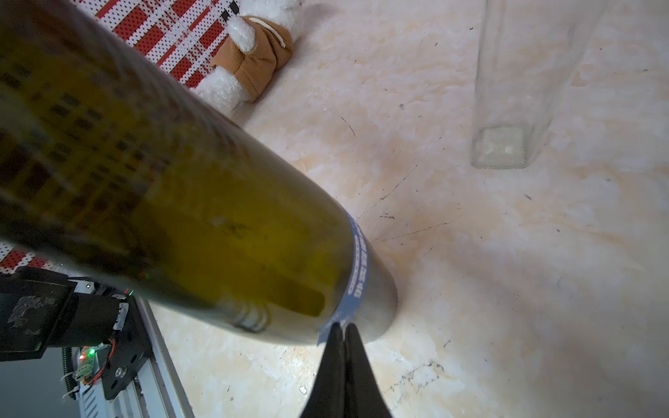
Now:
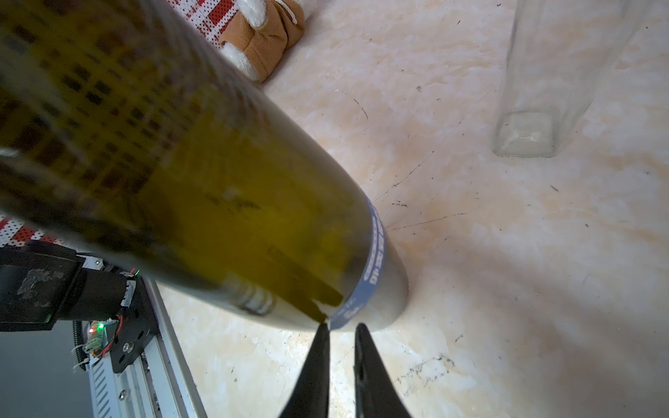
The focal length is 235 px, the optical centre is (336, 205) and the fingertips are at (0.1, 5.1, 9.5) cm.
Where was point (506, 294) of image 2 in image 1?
[488, 299]
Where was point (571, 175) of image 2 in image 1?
[542, 184]
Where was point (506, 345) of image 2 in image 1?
[491, 347]
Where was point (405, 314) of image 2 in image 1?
[396, 323]
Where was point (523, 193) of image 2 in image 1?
[500, 202]
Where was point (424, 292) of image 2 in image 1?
[413, 300]
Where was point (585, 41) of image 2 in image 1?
[547, 61]
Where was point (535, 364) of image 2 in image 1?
[518, 364]
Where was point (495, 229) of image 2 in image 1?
[476, 237]
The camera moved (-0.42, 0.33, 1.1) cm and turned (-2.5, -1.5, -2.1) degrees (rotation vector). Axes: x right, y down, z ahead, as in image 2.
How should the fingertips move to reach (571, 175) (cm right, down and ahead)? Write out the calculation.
Same point in image 1: (542, 184)
Lens distortion: small
With the camera's turn undone = (542, 184) rotated by (2.5, 1.5, 2.1) degrees = (555, 181)
Parallax in x = 555 - 571 = -16 px
Pixels from centre = 555 - 336 = 219 px
Depth = (focal length * move right - pixels from centre * move ahead) / parallax = (235 * (-0.42) - 219 * 1.1) / (-16) = (-98.7 - 240.9) / (-16) = -339.6 / (-16) = 21.2 cm
Right of the camera ~ 21.3 cm
Down from the camera ~ -2.5 cm
From the fingertips = (right, down, depth) - fingertips = (21.3, -2.5, 21.2) - (0.1, 5.1, 9.5) = (21.2, -7.6, 11.7) cm
Between the fingers? no
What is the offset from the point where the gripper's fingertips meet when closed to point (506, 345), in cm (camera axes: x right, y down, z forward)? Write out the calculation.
Same point in image 1: (491, 347)
Lens distortion: small
With the camera's turn undone = (491, 347) rotated by (2.5, 1.5, 2.1) degrees = (491, 341)
Parallax in x = 491 - 506 = -15 px
Pixels from centre = 491 - 336 = 155 px
Depth = (focal length * move right - pixels from centre * move ahead) / parallax = (235 * (-0.42) - 155 * 1.1) / (-15) = (-98.7 - 170.5) / (-15) = -269.2 / (-15) = 17.9 cm
Right of the camera ~ 13.0 cm
Down from the camera ~ 10.0 cm
From the fingertips = (right, down, depth) - fingertips = (13.0, 10.0, 17.9) - (0.1, 5.1, 9.5) = (12.9, 4.9, 8.4) cm
Between the fingers? no
